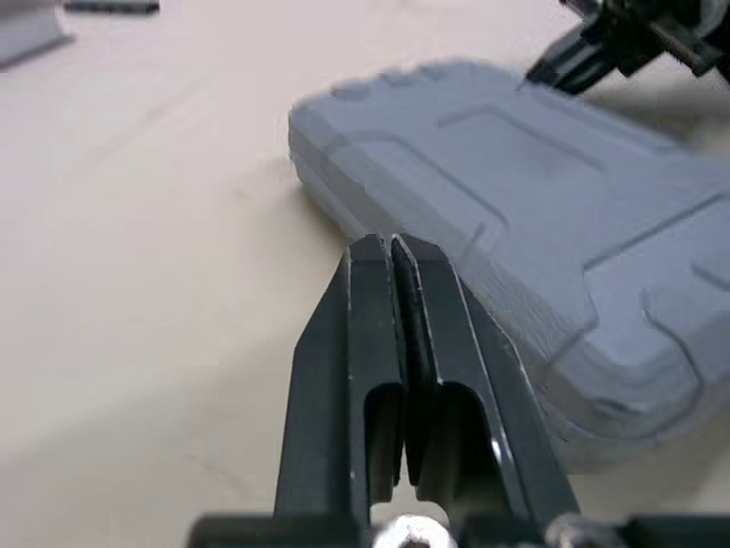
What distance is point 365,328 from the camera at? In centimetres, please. 6 cm.
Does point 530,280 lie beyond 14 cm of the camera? No.
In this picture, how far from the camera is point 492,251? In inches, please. 5 in.
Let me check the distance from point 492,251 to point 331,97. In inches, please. 5 in.
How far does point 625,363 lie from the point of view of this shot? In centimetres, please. 9 cm.
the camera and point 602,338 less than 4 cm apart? No.
